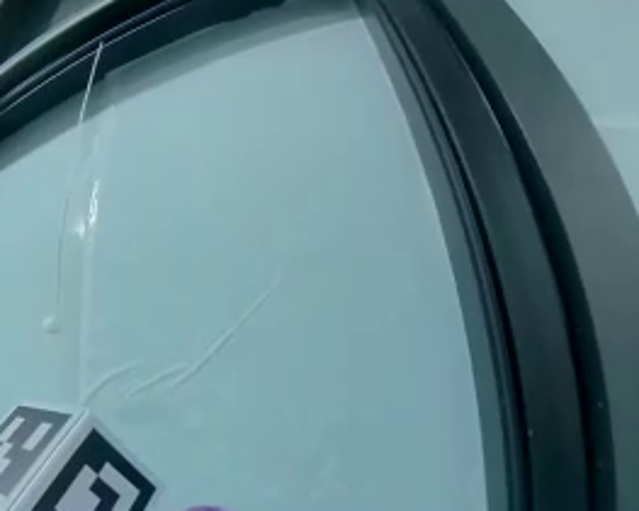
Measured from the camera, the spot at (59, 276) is 39.4 cm away.
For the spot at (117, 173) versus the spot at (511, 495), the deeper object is the spot at (117, 173).
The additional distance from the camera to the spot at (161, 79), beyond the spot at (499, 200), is 26.9 cm.
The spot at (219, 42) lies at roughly 52.2 cm from the camera.
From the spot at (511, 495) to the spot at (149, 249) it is 39.5 cm.
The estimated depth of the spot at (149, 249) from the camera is 38.1 cm.
